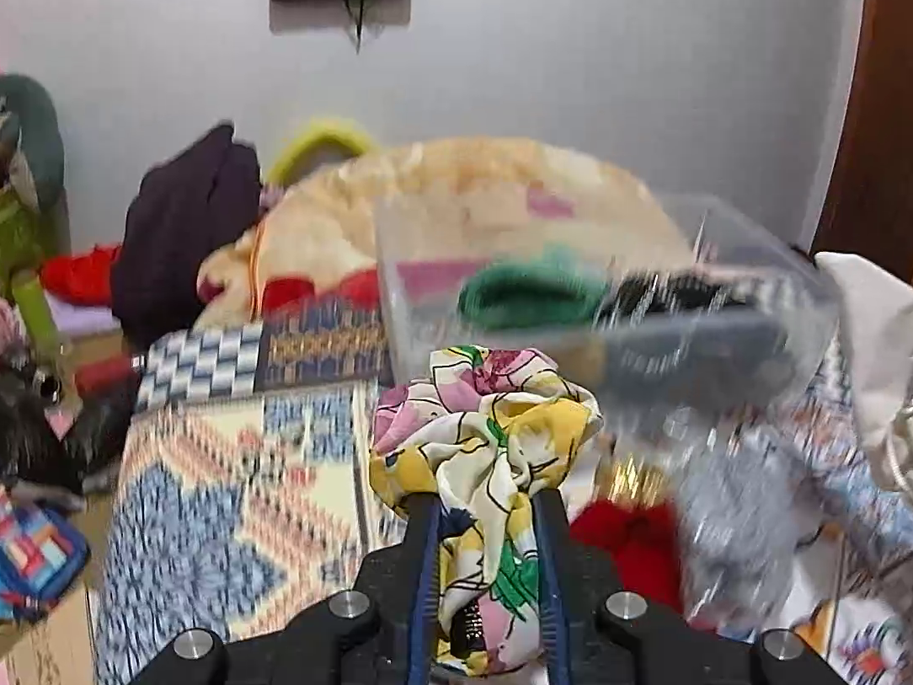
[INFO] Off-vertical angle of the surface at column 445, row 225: 6 degrees
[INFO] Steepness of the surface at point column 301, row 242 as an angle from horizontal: 7 degrees
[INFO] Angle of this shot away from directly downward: 54 degrees
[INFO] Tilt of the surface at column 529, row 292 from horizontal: 70 degrees
